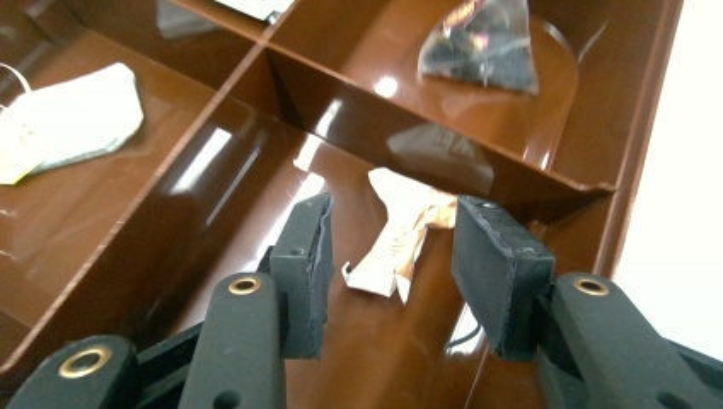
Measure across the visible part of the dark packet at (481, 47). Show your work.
True size ≈ 4.9 cm
Endpoints: (422, 47), (531, 47)
Apparent size = 531 - 422 = 109 px
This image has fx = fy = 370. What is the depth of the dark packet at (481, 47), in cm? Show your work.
Distance = focal length * true size / apparent size = 370 * 4.9 / 109 = 16.6 cm
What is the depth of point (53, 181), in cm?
15.6
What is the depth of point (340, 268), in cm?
15.2
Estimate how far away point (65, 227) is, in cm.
15.1
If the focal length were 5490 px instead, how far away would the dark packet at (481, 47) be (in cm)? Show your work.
Distance = focal length * true size / apparent size = 5490 * 4.9 / 109 = 246.8 cm
